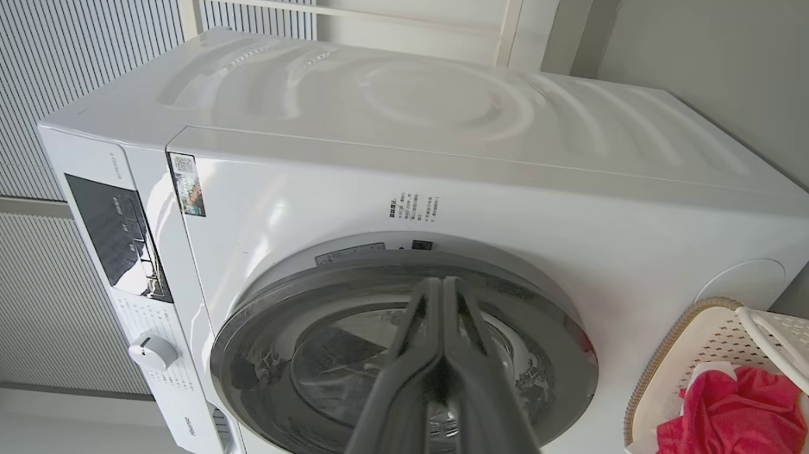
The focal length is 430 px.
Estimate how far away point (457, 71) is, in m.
0.671
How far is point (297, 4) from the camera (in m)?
1.159
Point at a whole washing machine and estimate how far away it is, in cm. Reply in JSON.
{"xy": [297, 174], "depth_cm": 39.0}
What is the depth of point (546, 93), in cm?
64.8
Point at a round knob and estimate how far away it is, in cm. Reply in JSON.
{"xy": [151, 351], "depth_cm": 51.9}
